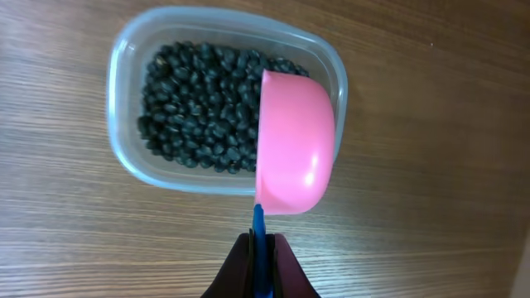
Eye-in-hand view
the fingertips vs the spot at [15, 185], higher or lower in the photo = lower
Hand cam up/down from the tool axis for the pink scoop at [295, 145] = up
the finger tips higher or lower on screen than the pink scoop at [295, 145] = lower
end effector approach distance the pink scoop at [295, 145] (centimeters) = 3
